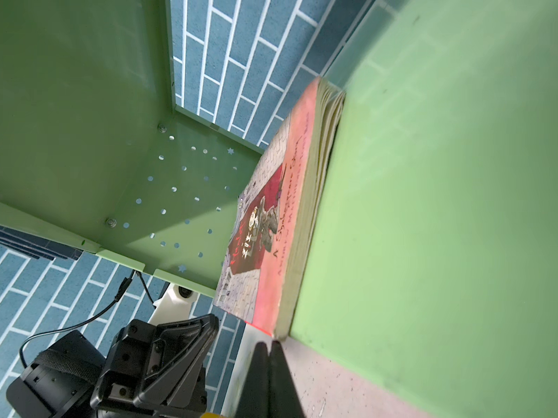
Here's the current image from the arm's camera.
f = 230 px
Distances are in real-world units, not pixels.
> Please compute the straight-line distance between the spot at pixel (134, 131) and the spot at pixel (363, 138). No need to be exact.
~0.24 m
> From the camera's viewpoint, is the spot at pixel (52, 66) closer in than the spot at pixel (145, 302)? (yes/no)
yes
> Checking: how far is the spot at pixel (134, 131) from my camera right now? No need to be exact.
~0.25 m
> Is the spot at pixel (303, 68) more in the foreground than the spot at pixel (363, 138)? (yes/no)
no
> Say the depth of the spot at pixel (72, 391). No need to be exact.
~0.21 m
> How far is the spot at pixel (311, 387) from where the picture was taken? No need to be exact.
~0.26 m
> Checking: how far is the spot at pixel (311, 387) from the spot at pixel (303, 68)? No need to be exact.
~0.46 m
